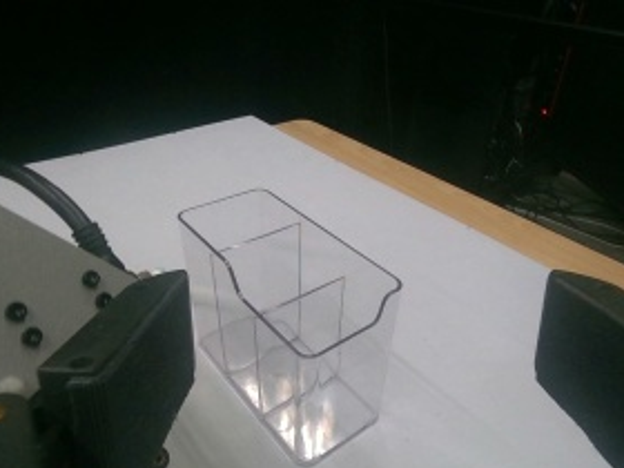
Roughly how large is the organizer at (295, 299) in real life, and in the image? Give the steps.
Real size ≈ 15.6 cm
Edges: (210, 203), (377, 409)
Size in the image = √((377 − 210)² + (409 − 203)²) = 265 px
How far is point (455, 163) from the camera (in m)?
1.721
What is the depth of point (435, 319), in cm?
36.7
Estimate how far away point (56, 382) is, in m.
0.061
